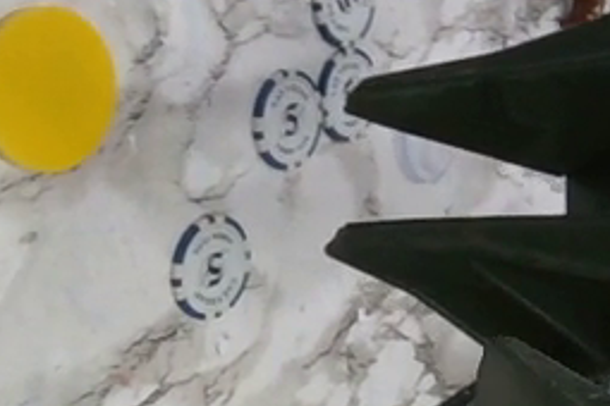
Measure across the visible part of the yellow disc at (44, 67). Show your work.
True span ≈ 4.8 cm
Edge pixels: (44, 8), (44, 170)
Span in the image = 170 - 8 = 162 px
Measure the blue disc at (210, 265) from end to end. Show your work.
True span ≈ 3.9 cm
Edge pixels: (210, 216), (210, 318)
Span in the image = 318 - 216 = 102 px
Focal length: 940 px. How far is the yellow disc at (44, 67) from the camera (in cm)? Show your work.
Distance from the camera = focal length · true span / span in the image = 940 · 4.8 / 162 = 27.9 cm
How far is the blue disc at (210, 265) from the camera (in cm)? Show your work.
Distance from the camera = focal length · true span / span in the image = 940 · 3.9 / 102 = 35.9 cm
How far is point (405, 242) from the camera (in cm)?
24.0
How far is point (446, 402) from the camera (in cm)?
51.3
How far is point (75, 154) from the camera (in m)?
0.29
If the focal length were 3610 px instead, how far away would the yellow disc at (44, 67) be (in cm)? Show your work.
Distance from the camera = focal length · true span / span in the image = 3610 · 4.8 / 162 = 107.0 cm
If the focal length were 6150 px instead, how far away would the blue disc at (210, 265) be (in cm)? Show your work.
Distance from the camera = focal length · true span / span in the image = 6150 · 3.9 / 102 = 235.1 cm
